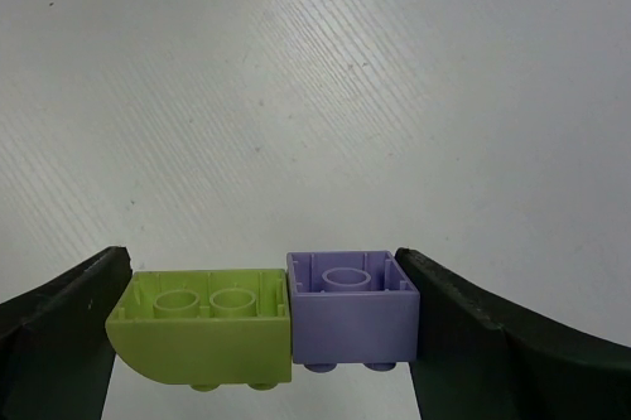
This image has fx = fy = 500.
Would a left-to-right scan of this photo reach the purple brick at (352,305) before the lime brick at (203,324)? no
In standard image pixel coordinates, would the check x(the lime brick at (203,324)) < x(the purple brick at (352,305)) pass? yes
